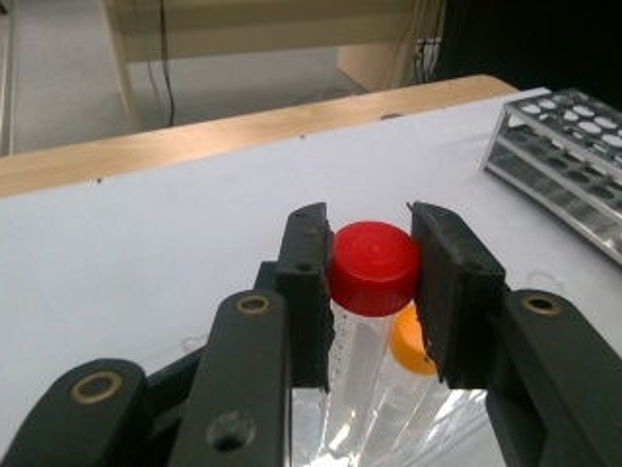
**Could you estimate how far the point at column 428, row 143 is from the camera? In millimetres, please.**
Approximately 459 mm.

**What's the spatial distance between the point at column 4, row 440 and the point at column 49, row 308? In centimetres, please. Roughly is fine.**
Looks like 8 cm.

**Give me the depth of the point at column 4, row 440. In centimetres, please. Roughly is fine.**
Around 21 cm.

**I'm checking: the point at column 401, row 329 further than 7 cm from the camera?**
yes

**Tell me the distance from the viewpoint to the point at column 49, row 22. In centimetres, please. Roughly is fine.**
I'd estimate 263 cm.

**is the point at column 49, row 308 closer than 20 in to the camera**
yes

